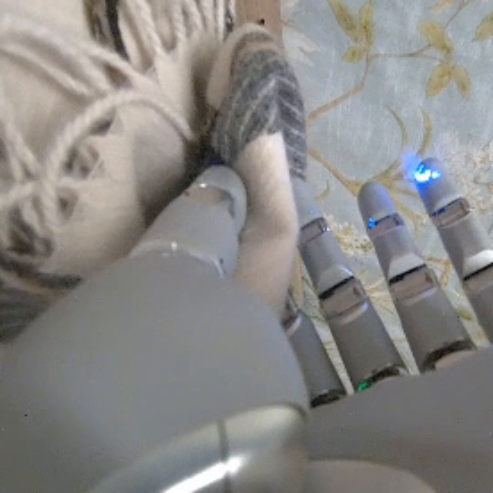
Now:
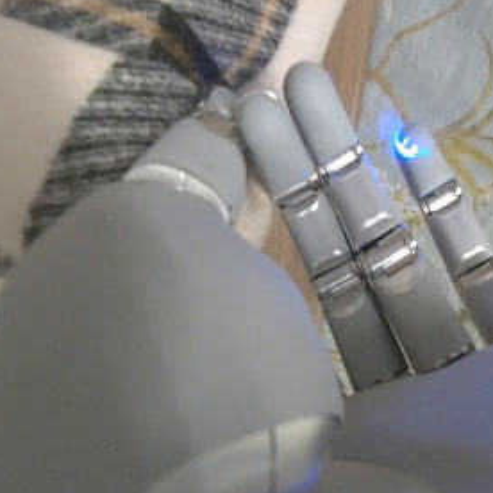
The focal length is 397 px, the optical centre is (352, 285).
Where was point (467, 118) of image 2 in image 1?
[392, 168]
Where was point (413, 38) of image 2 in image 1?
[326, 115]
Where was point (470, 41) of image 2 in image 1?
[379, 114]
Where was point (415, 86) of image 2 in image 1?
[339, 151]
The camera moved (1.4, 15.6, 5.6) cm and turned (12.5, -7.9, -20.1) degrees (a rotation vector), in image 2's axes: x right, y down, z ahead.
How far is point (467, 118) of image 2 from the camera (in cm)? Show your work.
In image 1: (392, 168)
Lens distortion: small, but non-square pixels can throw off triangulation
Depth ≈ 38.2 cm
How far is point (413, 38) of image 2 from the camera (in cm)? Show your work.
In image 1: (326, 115)
Lens distortion: small, but non-square pixels can throw off triangulation
Depth ≈ 38.0 cm
